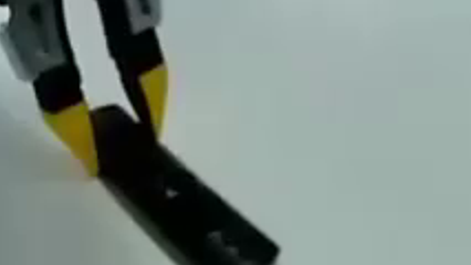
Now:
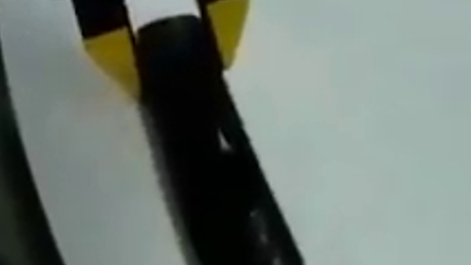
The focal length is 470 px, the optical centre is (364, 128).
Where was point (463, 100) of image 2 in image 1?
[334, 170]
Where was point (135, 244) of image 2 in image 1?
out of view
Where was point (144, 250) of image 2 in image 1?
out of view
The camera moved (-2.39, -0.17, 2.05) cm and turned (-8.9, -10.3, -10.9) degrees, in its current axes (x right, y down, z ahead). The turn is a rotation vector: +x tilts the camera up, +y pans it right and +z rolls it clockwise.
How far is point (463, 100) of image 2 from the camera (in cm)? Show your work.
In image 1: (334, 170)
Lens distortion: small
Corrected for the turn = (334, 170) rotated by (8.9, 10.3, 10.9) degrees = (418, 99)
Disparity in x = 418 - 463 = -45 px
Pixels from centre = 418 - 364 = 54 px
Depth = (focal length * move right - pixels from centre * move ahead) / disparity = (470 * (-2.39) - 54 * 2.05) / (-45) = (-1123.3 - 110.7) / (-45) = -1234 / (-45) = 27.4 cm
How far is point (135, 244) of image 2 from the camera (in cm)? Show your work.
In image 1: out of view, so can't triangulate
Estimated depth ~ 16.7 cm
